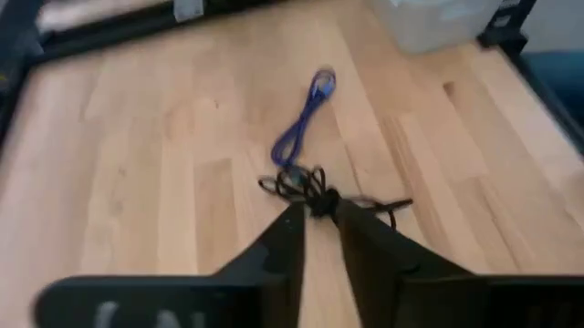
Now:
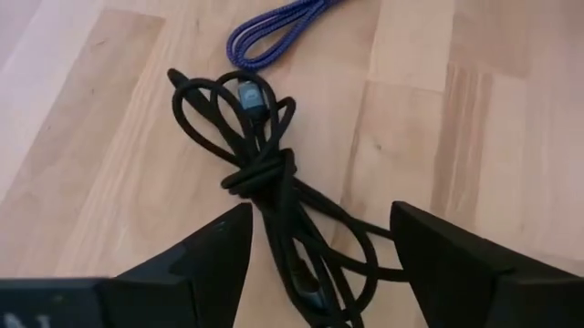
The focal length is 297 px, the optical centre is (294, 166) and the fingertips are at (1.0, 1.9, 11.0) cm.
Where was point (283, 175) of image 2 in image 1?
[338, 200]
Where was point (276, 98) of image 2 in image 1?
[308, 170]
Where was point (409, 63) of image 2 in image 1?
[358, 125]
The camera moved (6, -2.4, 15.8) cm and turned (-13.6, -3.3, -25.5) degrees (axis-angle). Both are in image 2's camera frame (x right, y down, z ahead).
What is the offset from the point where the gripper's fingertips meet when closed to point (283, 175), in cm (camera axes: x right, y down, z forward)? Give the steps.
Same point in image 1: (338, 200)
Lens distortion: small
Without the rotation = (338, 200) rotated by (13.6, 3.3, 25.5) degrees = (351, 151)
Disparity in x = 351 - 283 = 68 px
Pixels from centre = 351 - 294 = 57 px
Depth = (focal length * move right - pixels from centre * move ahead) / disparity = (297 * 6 - 57 * 15.8) / 68 = (1782 - 900.6) / 68 = 881.4 / 68 = 13.0 cm
Right of the camera = (x - centre x) * depth / focal length = (283 - 294) * 13.0 / 297 = -0.5 cm
Down from the camera = (y - centre y) * depth / focal length = (175 - 166) * 13.0 / 297 = 0.4 cm
From the fingertips = (right, down, depth) - fingertips = (-0.5, 0.4, 13.0) - (1.0, 1.9, 11.0) = (-1.5, -1.5, 2.0) cm
Between the fingers? no
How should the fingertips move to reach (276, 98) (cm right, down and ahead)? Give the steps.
Same point in image 1: (308, 170)
Lens distortion: small
Without the rotation = (308, 170) rotated by (13.6, 3.3, 25.5) degrees = (338, 110)
Disparity in x = 338 - 276 = 62 px
Pixels from centre = 338 - 294 = 44 px
Depth = (focal length * move right - pixels from centre * move ahead) / disparity = (297 * 6 - 44 * 15.8) / 62 = (1782 - 695.2) / 62 = 1086.8 / 62 = 17.5 cm
Right of the camera = (x - centre x) * depth / focal length = (276 - 294) * 17.5 / 297 = -1.1 cm
Down from the camera = (y - centre y) * depth / focal length = (98 - 166) * 17.5 / 297 = -4.0 cm
From the fingertips = (right, down, depth) - fingertips = (-1.1, -4.0, 17.5) - (1.0, 1.9, 11.0) = (-2.1, -5.9, 6.5) cm
Between the fingers? no
